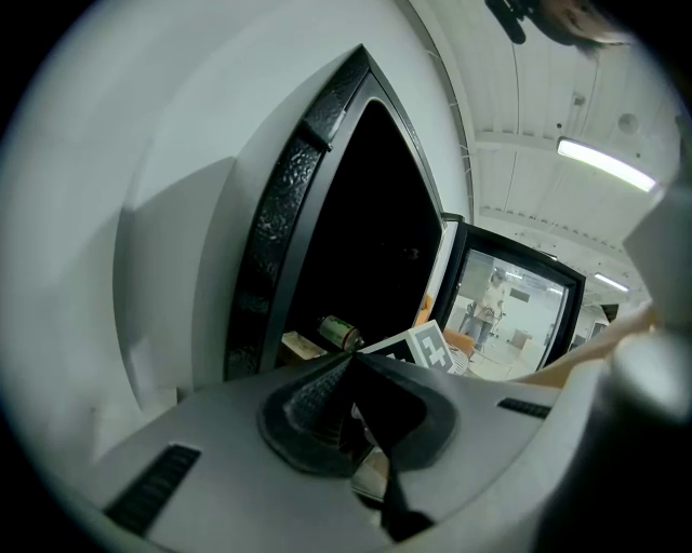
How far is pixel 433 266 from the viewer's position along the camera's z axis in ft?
1.120

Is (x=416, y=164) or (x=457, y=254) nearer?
(x=416, y=164)

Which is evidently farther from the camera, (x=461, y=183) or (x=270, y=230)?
(x=461, y=183)

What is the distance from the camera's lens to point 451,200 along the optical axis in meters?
1.571

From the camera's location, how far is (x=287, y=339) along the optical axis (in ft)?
0.921

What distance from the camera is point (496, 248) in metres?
0.289

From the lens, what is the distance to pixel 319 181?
0.085 m

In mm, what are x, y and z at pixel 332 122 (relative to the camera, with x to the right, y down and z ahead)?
(-11, -90, 76)

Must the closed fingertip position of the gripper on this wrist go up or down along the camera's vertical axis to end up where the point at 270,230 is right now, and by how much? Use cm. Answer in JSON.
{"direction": "up", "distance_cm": 7.5}

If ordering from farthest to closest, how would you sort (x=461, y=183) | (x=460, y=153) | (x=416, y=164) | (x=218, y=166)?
1. (x=461, y=183)
2. (x=460, y=153)
3. (x=218, y=166)
4. (x=416, y=164)

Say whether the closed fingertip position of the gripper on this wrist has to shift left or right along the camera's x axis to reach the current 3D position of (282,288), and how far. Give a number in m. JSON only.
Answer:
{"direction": "left", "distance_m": 0.047}

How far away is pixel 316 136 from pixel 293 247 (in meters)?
0.063

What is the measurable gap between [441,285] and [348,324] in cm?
23.8

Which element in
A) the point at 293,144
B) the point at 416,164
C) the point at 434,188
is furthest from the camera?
the point at 434,188

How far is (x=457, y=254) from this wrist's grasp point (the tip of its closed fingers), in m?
0.315

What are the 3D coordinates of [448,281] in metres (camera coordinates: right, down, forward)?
(0.207, 0.017, 0.318)

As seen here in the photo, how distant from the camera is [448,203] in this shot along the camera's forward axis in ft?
4.929

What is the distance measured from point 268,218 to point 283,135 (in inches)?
2.00

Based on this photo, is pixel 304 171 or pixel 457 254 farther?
pixel 457 254

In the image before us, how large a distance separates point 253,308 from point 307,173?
0.078 meters

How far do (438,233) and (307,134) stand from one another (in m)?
0.338

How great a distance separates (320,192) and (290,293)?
6.1cm

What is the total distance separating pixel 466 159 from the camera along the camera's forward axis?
1.685 m

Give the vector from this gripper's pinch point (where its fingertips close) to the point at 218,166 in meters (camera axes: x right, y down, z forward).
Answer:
(-0.293, -0.284, 0.148)

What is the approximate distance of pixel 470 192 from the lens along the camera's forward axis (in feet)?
7.687

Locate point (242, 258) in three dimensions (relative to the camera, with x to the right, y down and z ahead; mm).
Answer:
(-52, -7, 69)

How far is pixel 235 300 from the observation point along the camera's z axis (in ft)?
0.233
